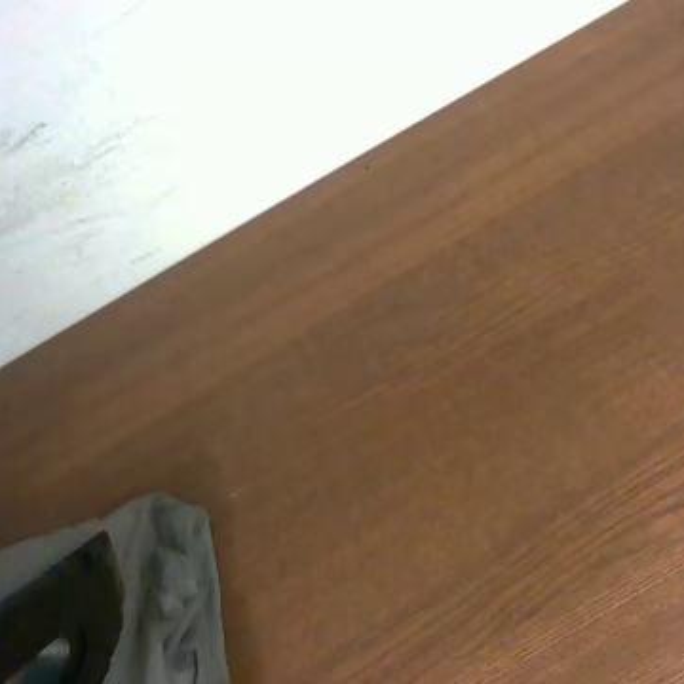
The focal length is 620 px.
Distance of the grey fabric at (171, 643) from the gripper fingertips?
13.8 inches
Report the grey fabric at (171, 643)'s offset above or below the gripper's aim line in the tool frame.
10.1 inches down
